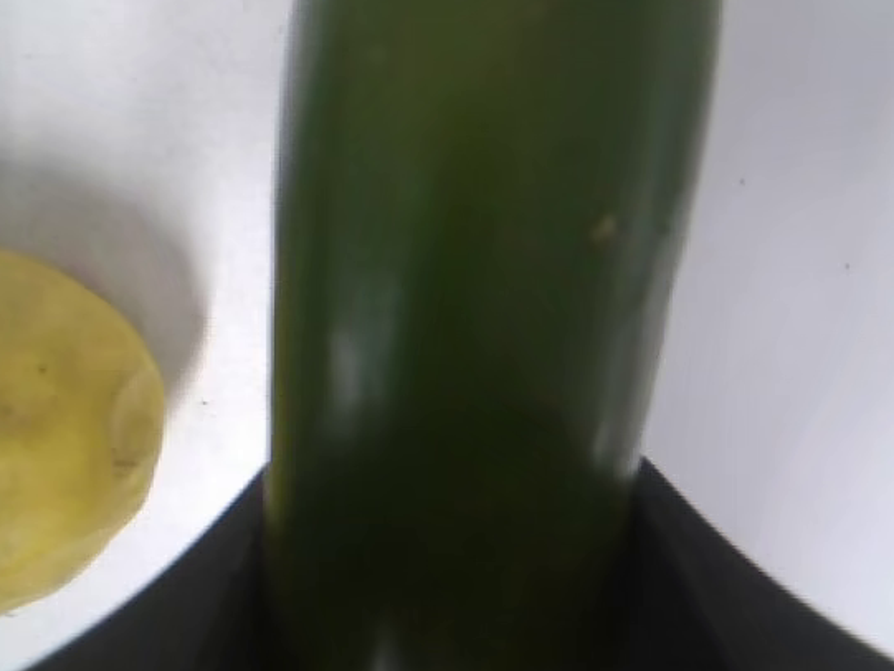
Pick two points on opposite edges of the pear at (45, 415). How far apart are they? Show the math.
True size ≈ 6.2 cm
Endpoints: (45, 263), (45, 595)
Size in the image = 595 − 263 = 332 px
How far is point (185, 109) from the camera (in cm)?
16.2
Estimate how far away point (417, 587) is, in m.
0.08
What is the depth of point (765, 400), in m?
0.20
